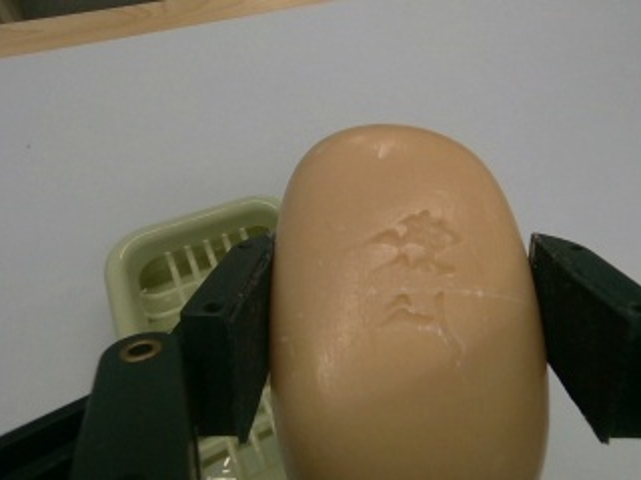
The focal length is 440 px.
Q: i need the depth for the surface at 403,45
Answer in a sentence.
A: Relative to the camera, the surface at 403,45 sits at a depth of 338 millimetres.
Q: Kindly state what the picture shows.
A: The picture shows a tan, rounded bar resembling soap held between dark gripper fingers above a pale green slotted dish.
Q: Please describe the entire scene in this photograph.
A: A dark two-fingered gripper holds a smooth, tan, rounded bar that resembles soap, with worn markings on its surface. Below it, a pale green slotted dish rests on a plain, light-coloured surface. A strip of what appears to be light wood is visible along the top left of the view.
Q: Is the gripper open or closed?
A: The gripper is closed around an object.
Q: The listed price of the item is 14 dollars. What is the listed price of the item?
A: The listed price is 14 dollars.
